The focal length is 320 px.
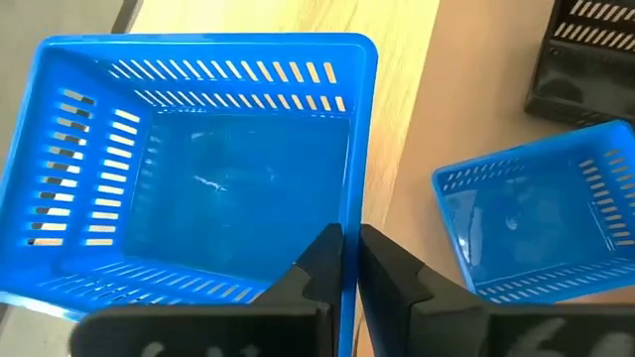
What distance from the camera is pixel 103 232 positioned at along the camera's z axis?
0.199 m

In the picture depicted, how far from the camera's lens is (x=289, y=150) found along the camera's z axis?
196 millimetres

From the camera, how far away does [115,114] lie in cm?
19.9

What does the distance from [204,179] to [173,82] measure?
0.200ft

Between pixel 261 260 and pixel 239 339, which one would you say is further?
pixel 261 260

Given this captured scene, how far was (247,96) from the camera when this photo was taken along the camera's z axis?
0.185 meters

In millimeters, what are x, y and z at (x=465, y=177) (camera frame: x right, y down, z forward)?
(123, -4, 271)

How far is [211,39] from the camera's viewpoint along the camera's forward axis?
0.142m

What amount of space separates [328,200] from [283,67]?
76mm

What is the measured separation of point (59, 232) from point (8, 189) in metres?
0.033

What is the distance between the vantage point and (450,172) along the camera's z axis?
0.253m

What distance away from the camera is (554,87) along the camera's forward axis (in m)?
0.306

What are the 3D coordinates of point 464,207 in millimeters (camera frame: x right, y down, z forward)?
(133, 24, 296)

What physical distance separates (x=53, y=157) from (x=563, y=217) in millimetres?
378

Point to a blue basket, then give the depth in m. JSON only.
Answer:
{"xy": [208, 169], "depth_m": 0.206}

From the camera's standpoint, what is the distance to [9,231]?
0.158 metres

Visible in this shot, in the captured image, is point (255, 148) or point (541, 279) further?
point (541, 279)

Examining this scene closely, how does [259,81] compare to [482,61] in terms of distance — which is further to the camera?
[482,61]
